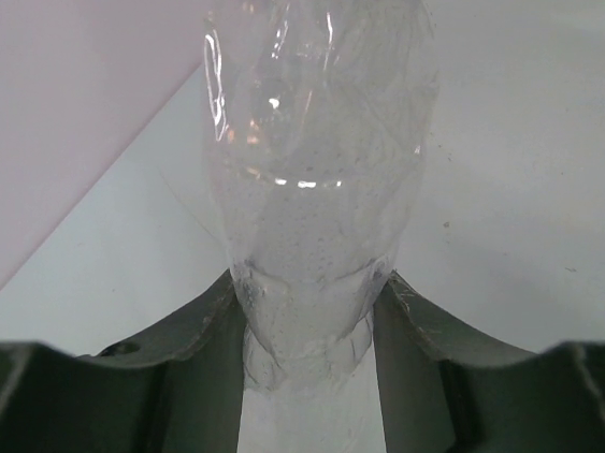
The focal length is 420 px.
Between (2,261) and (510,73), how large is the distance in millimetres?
675

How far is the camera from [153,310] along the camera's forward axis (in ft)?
1.401

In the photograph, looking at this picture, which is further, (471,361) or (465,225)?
(465,225)

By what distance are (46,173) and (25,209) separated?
0.060m

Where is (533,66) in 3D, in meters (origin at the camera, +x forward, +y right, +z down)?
(0.322, 0.184, -0.128)

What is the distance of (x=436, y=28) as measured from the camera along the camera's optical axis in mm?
393

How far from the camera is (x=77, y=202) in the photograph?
61.3cm

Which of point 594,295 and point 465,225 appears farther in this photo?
point 465,225

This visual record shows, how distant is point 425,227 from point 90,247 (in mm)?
424

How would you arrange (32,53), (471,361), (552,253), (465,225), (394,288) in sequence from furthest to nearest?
(32,53) > (465,225) > (552,253) > (394,288) > (471,361)

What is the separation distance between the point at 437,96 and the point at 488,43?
64 millimetres

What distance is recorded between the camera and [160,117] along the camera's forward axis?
0.593 m

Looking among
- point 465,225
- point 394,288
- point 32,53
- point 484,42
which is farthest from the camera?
point 32,53

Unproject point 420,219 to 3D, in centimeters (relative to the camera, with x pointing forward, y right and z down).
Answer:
(31.7, 9.0, -0.5)

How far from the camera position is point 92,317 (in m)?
0.472

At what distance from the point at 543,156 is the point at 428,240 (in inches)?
3.94

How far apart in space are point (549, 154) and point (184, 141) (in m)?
0.412

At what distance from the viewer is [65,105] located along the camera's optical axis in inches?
21.36

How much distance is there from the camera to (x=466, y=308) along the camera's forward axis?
0.272 metres

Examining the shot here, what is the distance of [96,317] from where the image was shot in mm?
469

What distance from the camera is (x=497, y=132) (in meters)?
0.314

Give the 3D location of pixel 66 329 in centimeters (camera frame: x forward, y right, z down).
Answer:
(48.9, -27.0, 11.7)

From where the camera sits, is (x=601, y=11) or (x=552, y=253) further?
(x=601, y=11)
